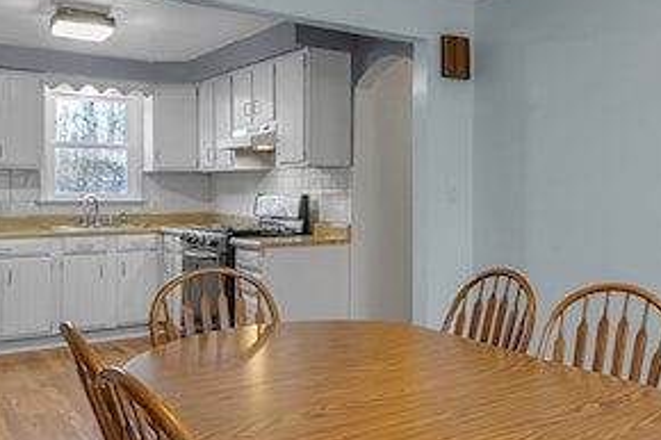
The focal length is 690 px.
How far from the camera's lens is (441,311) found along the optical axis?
3.74 m

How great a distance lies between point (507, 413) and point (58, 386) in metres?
3.74

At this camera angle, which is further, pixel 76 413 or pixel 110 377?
pixel 76 413

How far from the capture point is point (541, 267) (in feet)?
11.0

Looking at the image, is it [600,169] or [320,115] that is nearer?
[600,169]

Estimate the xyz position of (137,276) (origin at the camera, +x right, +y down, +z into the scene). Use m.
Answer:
(-1.46, 0.44, 5.81)

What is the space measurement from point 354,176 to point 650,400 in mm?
3431

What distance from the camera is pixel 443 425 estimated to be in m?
1.36

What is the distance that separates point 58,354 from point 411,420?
179 inches

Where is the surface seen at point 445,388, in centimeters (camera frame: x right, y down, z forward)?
(28, 40, 160)

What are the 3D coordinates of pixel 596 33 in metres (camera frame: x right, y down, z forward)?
(1.24, -0.88, 3.01)

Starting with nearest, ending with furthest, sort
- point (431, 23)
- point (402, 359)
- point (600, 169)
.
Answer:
point (402, 359), point (600, 169), point (431, 23)

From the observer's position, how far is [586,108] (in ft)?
10.1

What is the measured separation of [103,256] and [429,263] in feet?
9.81

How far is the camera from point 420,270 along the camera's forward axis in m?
3.76

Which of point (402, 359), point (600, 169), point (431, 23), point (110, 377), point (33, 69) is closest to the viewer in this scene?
point (110, 377)

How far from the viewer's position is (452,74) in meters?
3.67

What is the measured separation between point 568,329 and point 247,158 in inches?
125

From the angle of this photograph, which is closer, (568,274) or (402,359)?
(402,359)

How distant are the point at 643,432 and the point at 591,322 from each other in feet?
6.80

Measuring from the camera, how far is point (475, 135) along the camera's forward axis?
380 centimetres

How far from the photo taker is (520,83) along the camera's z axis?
3446 mm

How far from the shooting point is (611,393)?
1475mm
